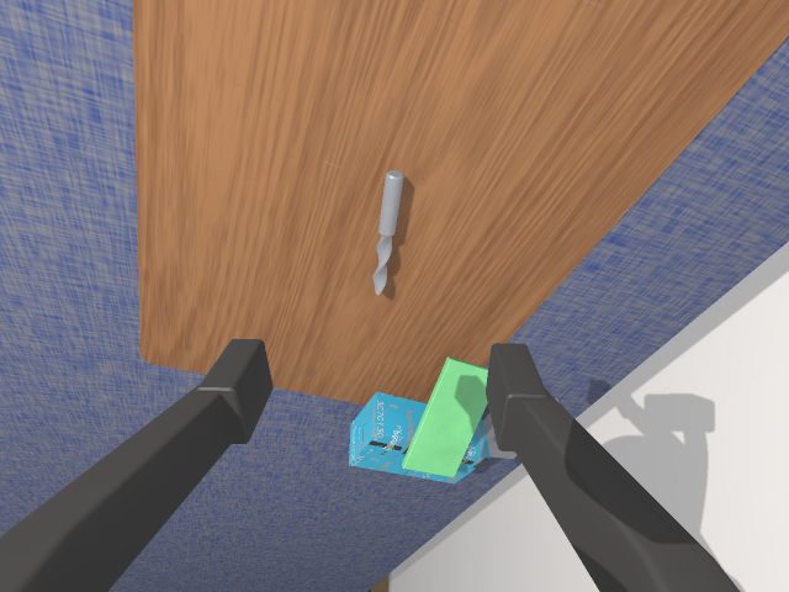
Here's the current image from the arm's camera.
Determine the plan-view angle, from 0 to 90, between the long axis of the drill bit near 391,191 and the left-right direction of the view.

Around 82°.

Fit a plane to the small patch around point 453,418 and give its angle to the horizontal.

Around 31°.

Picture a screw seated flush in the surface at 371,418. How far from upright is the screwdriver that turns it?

Around 90°.

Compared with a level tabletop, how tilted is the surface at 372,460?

Around 0°.

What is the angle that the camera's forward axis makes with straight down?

Around 43°.

